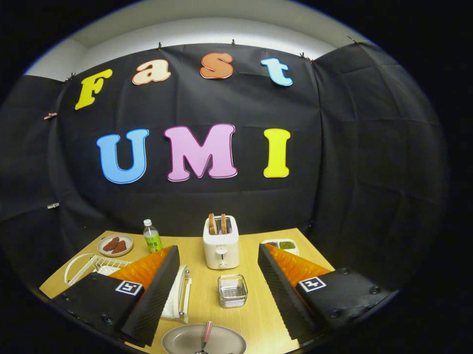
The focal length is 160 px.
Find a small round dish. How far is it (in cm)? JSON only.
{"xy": [115, 245], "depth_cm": 63.9}
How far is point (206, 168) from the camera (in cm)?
81.3
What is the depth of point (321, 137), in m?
0.830
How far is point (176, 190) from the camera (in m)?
0.823
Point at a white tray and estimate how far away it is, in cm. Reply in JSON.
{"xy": [282, 244], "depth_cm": 62.8}
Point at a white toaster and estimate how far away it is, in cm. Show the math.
Position in the image: (221, 243)
Edge pixels: (203, 241), (239, 241)
Size in the image = 239 - 203 = 36 px
Actual size ~ 11.7 cm
Distance = focal length * actual size / size in the image = 160 * 11.7 / 36 = 52.0 cm
